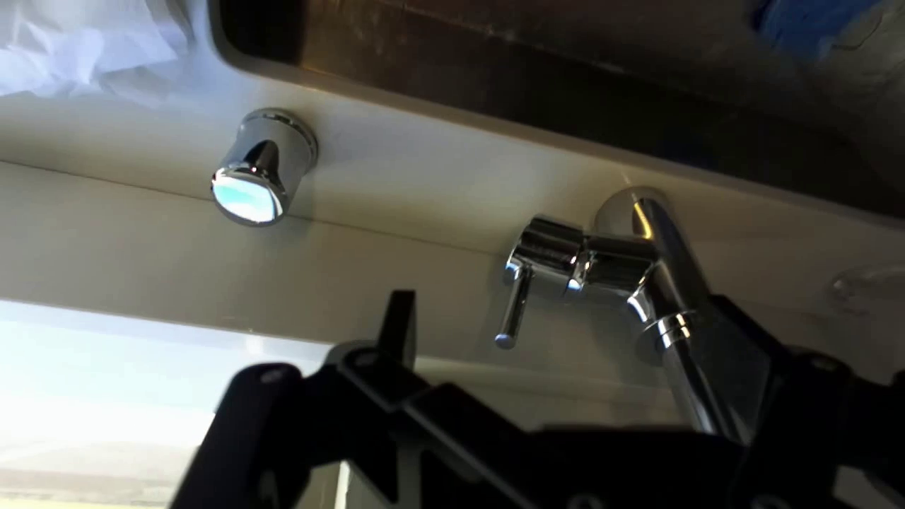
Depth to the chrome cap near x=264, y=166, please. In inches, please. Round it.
11 inches
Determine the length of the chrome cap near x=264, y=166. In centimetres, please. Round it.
7 centimetres
